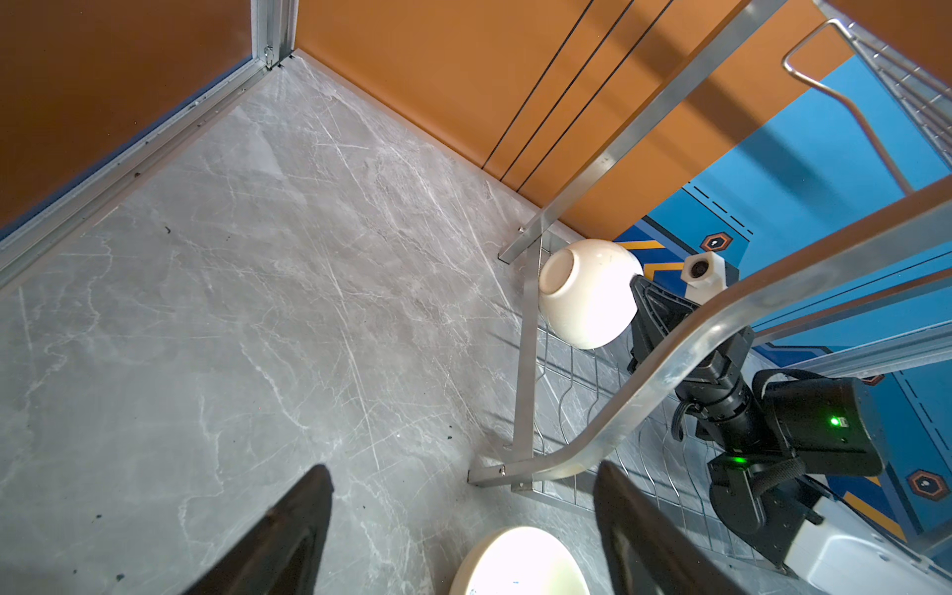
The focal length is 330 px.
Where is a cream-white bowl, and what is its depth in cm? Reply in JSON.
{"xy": [586, 300], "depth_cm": 33.2}
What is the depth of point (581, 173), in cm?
34.3
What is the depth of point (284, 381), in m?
0.271
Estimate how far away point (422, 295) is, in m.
0.372
